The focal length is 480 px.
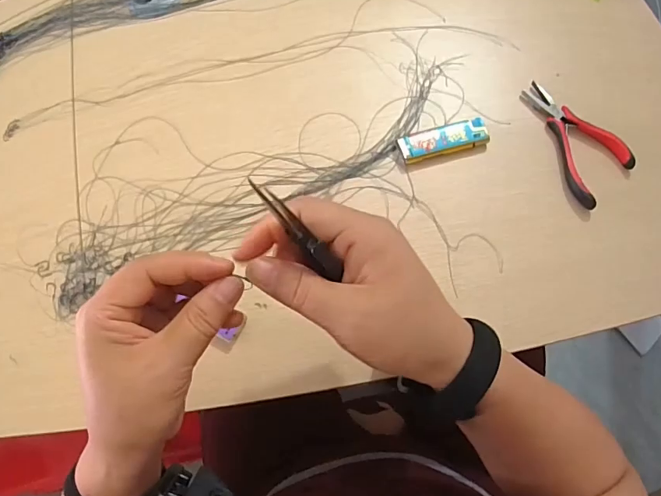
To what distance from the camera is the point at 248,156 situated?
14.90 inches

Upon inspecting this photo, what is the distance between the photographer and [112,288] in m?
0.202

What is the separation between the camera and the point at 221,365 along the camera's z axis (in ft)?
1.081

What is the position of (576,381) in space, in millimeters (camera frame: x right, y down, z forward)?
(526, 239, 874)

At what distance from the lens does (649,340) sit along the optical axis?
2.900ft

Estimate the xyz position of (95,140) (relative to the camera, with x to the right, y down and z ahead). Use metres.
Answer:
(-0.200, -0.102, 0.380)

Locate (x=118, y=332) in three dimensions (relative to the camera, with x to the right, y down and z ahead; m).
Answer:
(-0.096, 0.038, 0.199)

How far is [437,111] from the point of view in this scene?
1.286ft

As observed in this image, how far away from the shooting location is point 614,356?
2.924ft

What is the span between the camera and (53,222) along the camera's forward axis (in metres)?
0.356

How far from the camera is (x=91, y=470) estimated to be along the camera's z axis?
209 mm

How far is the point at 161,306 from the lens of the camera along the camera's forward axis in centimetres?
24.0
